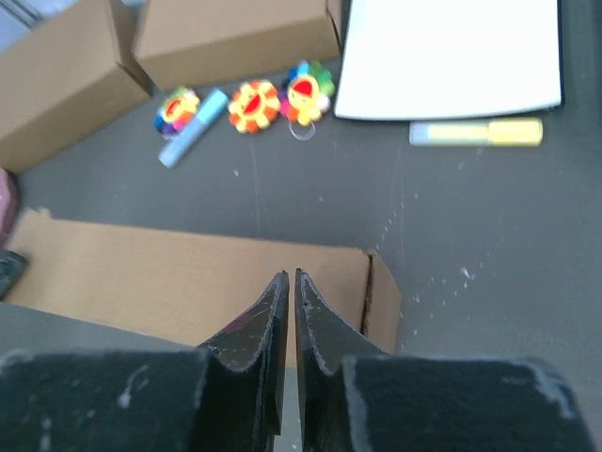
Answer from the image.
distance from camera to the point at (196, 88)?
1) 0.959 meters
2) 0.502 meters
2
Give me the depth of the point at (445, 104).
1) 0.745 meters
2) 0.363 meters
2
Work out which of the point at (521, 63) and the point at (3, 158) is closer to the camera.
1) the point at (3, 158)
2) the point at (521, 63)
2
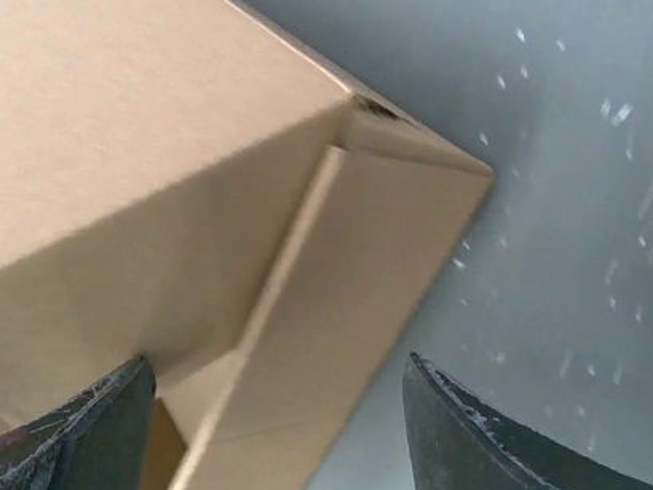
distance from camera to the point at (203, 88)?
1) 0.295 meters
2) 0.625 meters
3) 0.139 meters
3
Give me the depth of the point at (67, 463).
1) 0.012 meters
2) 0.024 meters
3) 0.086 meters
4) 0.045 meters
3
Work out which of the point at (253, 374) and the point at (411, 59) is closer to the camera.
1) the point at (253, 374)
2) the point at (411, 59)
1
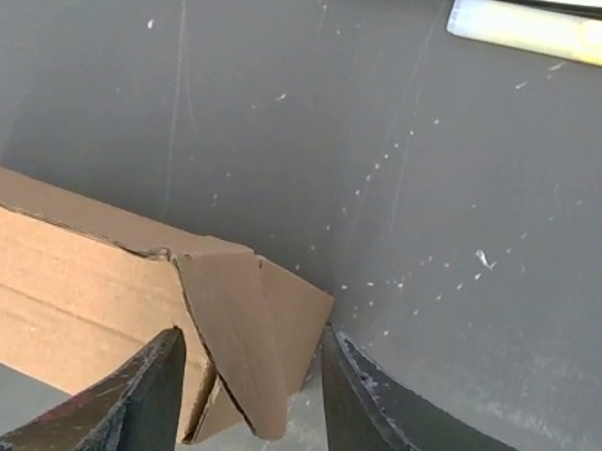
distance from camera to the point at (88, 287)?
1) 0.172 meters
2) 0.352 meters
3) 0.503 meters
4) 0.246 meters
1
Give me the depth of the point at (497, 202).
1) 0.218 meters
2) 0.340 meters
2
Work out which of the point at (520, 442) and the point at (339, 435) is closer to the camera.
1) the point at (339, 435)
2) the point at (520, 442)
1
